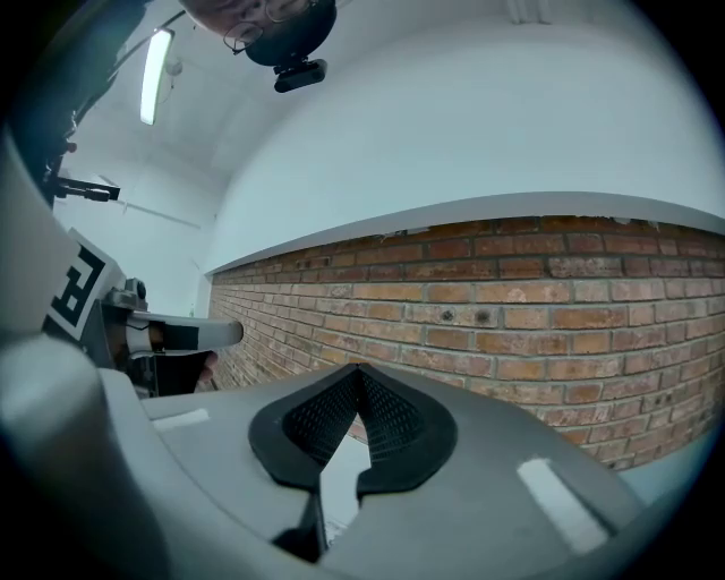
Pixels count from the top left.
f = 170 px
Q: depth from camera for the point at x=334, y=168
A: About 50.9 centimeters.
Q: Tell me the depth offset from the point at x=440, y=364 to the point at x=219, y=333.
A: About -25.9 centimeters.
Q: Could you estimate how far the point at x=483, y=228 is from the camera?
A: About 36.6 centimeters.
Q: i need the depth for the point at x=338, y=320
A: About 58.5 centimeters.
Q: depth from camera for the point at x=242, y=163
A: About 178.3 centimeters.
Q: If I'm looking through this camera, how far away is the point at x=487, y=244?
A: About 35.7 centimeters.
